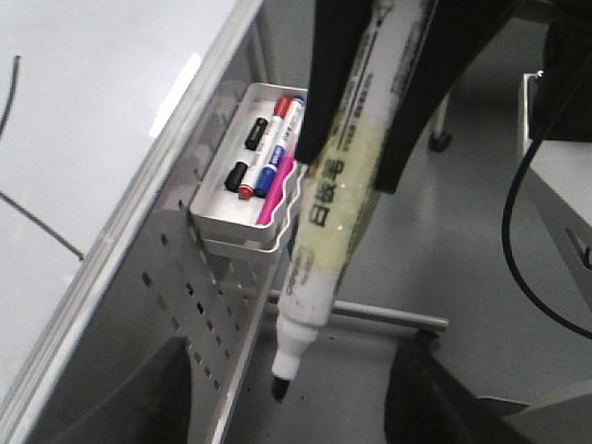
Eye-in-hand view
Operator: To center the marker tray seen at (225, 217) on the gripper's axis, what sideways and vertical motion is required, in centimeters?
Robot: Left 5.8 cm, then down 11.0 cm
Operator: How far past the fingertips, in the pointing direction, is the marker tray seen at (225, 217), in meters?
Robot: 0.406 m
